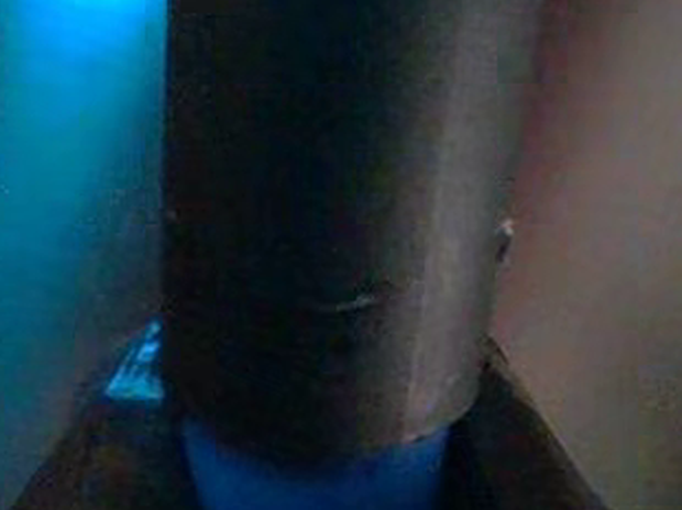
How far from the camera would you say the point at (x=350, y=328) is, in cm? Round it. Reply in plain English. Roughly 6 cm from the viewpoint.
The point at (x=188, y=407) — depth, in cm? Round it. Reply in plain English. It's about 6 cm away.
Q: distance between the point at (x=476, y=341) and the point at (x=223, y=326), in cm? Round it. Reply in plain English. roughly 2 cm
For this image, determine the depth of the point at (x=229, y=36). Use cm. Round it. Reply in plain English. Depth: 5 cm.
How distant is the point at (x=229, y=36) from the point at (x=386, y=469), in cm? Round it. Reply in plain English. That's roughly 3 cm.
